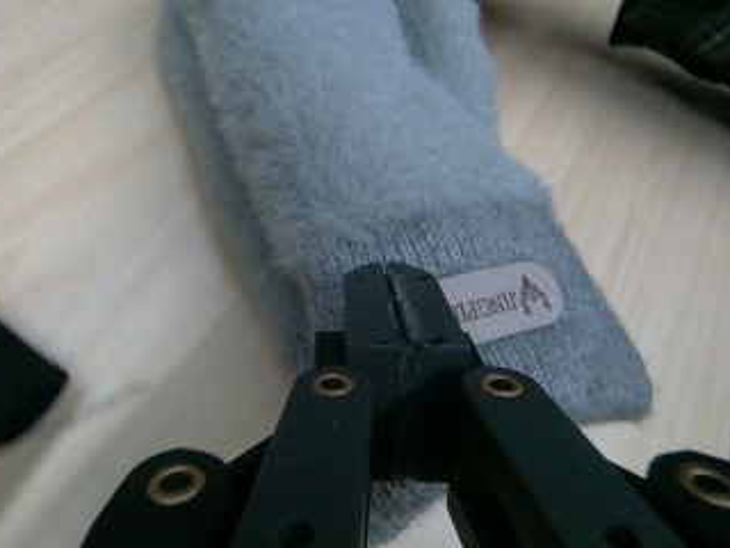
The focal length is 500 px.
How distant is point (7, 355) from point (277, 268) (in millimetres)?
81

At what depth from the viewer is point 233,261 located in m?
0.180

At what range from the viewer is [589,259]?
22.6cm

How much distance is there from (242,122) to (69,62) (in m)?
0.093

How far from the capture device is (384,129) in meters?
0.168

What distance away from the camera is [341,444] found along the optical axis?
6.1cm

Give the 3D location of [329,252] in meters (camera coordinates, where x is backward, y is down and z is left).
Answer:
(-0.141, -0.006, 0.010)

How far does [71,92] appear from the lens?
19.3 cm

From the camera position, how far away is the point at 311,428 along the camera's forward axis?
0.063 metres

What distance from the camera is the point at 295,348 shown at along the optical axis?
0.524 ft

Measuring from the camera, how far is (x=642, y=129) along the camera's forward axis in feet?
0.908

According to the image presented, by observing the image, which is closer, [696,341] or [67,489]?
[67,489]

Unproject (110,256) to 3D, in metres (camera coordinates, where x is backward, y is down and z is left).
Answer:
(-0.169, -0.006, 0.089)

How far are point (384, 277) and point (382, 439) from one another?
0.044m

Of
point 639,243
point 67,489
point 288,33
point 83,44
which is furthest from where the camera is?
point 639,243

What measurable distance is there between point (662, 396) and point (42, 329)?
9.13 inches

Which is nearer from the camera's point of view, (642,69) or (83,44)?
(83,44)
